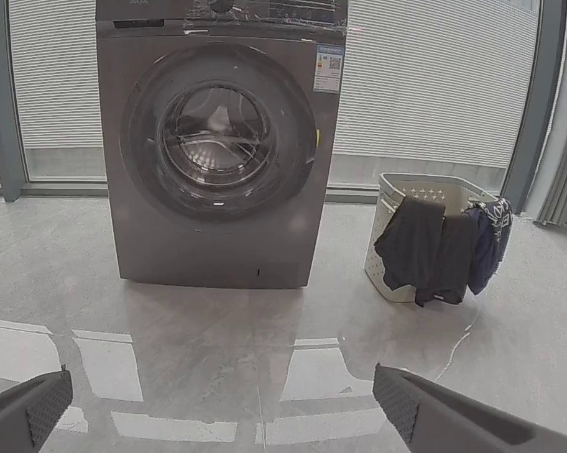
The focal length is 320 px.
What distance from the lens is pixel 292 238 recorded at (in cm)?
93.1

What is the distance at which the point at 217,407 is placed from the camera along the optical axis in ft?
2.099

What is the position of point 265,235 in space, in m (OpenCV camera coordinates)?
(-0.051, 0.026, 0.912)

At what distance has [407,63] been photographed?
4.959ft

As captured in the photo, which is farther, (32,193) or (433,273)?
(32,193)

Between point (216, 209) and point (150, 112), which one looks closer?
point (150, 112)

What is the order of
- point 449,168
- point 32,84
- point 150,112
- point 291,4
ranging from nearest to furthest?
point 291,4 < point 150,112 < point 32,84 < point 449,168

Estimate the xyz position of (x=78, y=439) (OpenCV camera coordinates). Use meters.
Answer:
(-0.385, 0.438, 0.492)

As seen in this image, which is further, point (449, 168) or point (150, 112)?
point (449, 168)

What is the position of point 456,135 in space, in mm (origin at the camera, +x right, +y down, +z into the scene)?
(1006, -507, 1762)

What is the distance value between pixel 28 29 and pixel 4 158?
0.649 meters

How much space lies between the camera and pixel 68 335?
27.98 inches

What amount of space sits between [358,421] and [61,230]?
124.9 centimetres

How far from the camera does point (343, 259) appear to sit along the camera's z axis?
1240 millimetres

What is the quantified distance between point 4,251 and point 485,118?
2.509m

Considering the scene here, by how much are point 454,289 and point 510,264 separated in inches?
25.70

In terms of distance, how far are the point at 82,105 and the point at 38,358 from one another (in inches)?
47.09

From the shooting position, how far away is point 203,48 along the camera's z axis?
0.651 m

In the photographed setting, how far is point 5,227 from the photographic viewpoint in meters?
1.078

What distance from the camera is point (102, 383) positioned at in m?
0.620

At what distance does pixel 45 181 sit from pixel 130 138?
3.741 feet

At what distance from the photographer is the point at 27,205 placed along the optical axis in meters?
1.278

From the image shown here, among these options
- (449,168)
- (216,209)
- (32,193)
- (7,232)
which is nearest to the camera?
(216,209)
